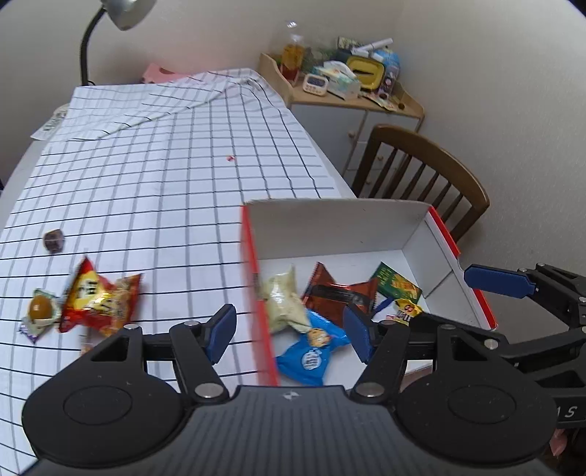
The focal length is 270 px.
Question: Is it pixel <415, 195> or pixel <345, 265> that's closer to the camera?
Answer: pixel <345, 265>

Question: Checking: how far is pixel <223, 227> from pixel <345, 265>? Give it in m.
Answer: around 0.195 m

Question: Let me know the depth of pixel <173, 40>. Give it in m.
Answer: around 0.699 m

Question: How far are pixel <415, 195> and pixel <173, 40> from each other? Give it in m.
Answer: around 1.040 m

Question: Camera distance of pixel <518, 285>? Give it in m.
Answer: around 0.133 m

